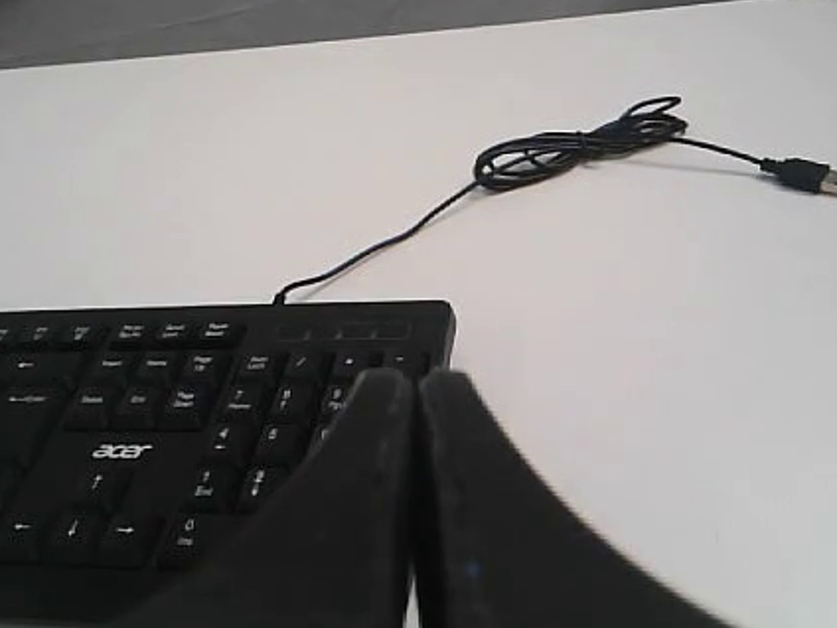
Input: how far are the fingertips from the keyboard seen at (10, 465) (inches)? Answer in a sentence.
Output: Distance is 11.4 in.
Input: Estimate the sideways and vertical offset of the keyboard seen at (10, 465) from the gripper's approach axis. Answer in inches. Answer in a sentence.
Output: Move the gripper 5.6 in to the left and 5.4 in down.
